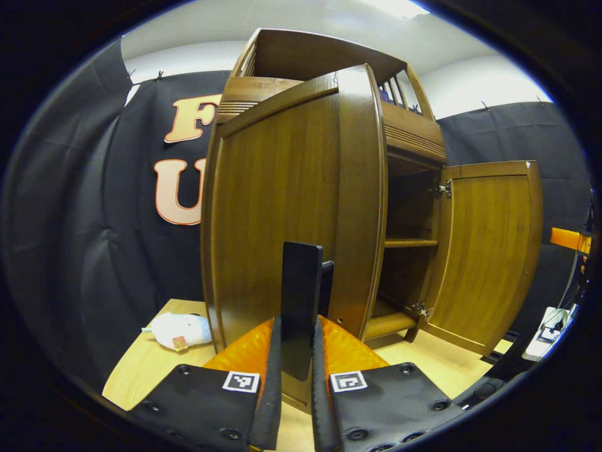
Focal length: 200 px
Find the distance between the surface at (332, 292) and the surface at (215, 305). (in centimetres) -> Somewhere around 26.4 centimetres.
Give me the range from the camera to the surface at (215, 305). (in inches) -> It's 12.2 inches away.
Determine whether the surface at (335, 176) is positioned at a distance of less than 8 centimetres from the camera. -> No
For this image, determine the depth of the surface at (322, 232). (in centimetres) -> It's 15.8 centimetres away.
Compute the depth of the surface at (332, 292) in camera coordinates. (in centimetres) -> I'd estimate 14.4 centimetres.
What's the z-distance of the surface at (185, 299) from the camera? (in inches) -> Looks like 31.2 inches.
